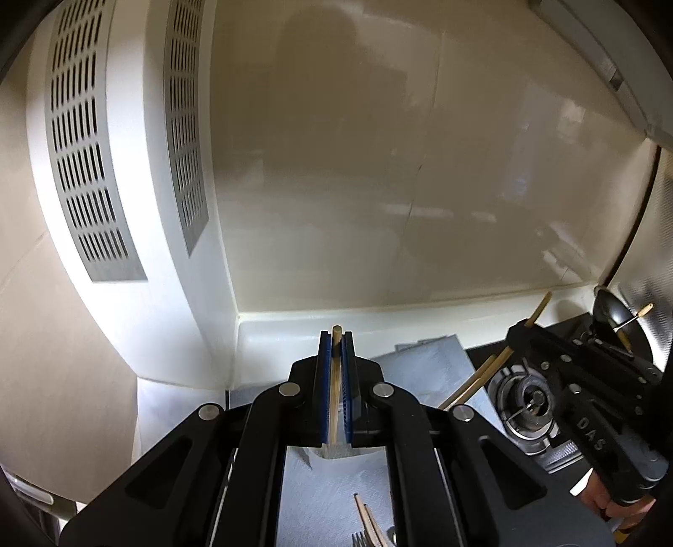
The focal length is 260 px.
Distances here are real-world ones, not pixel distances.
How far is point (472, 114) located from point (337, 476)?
1.745 feet

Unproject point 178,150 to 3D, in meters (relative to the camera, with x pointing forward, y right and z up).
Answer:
(0.172, -0.135, 0.106)

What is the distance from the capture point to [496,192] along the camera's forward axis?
0.351m

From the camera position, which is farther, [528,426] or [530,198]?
[530,198]

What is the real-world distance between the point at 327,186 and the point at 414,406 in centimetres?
29.2

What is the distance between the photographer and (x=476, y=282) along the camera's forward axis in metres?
0.484

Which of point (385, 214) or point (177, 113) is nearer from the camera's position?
point (177, 113)

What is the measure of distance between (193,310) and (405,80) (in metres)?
0.347

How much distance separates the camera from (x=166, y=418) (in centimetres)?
26.6

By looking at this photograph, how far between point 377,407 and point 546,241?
2.007 ft

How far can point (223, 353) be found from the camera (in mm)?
324

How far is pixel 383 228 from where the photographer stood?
14.47 inches

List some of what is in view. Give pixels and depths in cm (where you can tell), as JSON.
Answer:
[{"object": "chopstick", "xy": [335, 379]}, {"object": "grey cloth", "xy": [425, 366], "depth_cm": 41.6}, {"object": "dark ladle", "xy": [610, 320]}]

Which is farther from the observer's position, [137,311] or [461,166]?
[461,166]

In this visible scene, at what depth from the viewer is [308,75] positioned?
0.221m

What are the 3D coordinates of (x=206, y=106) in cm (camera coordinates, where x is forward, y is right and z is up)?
(21.4, -14.3, 18.5)

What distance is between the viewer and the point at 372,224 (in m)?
0.360

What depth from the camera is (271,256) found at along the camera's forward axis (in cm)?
36.9
